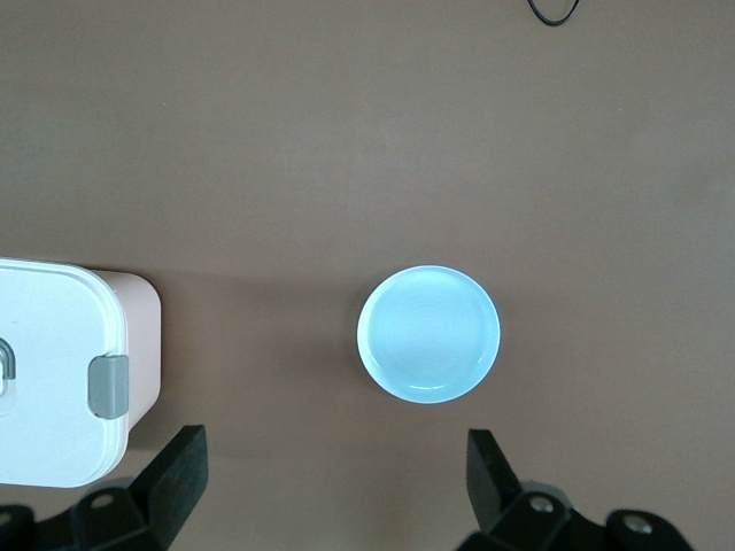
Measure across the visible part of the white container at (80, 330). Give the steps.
Physical size ≈ 23.0 cm
Edge pixels: (80, 268), (80, 484)
Size in the image = 484 - 268 = 216 px
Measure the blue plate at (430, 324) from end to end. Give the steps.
Physical size ≈ 18.2 cm
Edge pixels: (357, 335), (498, 335)
Size in the image = 498 - 357 = 141 px
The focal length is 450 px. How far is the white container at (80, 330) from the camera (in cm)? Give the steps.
Depth = focal length · physical size / size in the image = 450 · 23.0 / 216 = 47.9 cm
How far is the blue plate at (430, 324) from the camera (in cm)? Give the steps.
Depth = focal length · physical size / size in the image = 450 · 18.2 / 141 = 58.1 cm
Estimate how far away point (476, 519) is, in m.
0.627
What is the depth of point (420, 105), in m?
0.556
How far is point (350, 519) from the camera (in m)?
0.633
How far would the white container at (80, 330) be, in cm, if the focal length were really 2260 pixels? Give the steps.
Depth = focal length · physical size / size in the image = 2260 · 23.0 / 216 = 240.6 cm
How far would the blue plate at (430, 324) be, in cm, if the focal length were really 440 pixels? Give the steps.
Depth = focal length · physical size / size in the image = 440 · 18.2 / 141 = 56.8 cm
